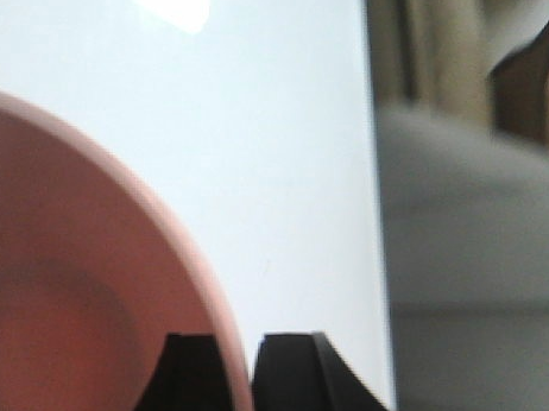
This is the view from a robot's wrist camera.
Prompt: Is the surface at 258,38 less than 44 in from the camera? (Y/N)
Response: Y

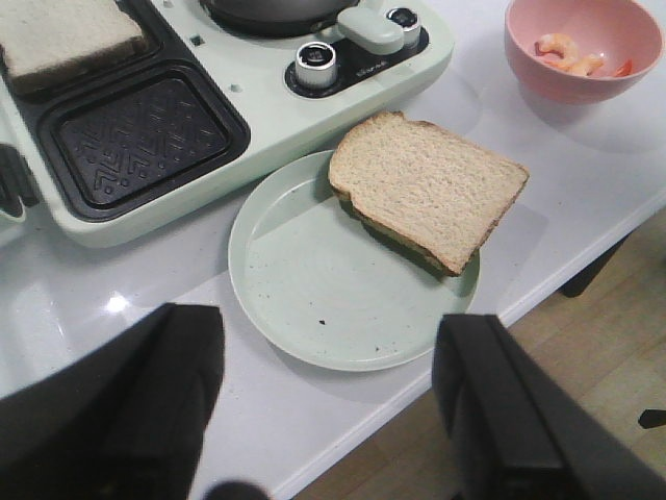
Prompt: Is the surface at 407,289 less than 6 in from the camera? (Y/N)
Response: N

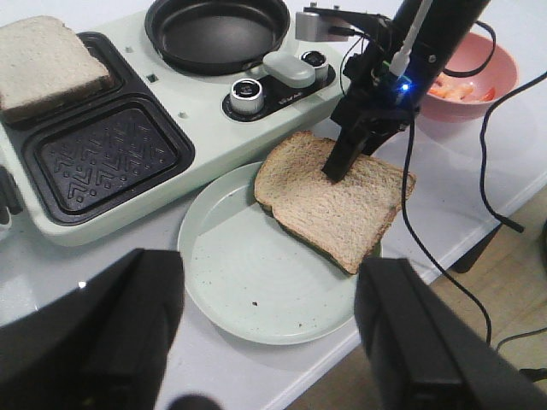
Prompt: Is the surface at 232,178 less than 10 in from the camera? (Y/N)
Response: N

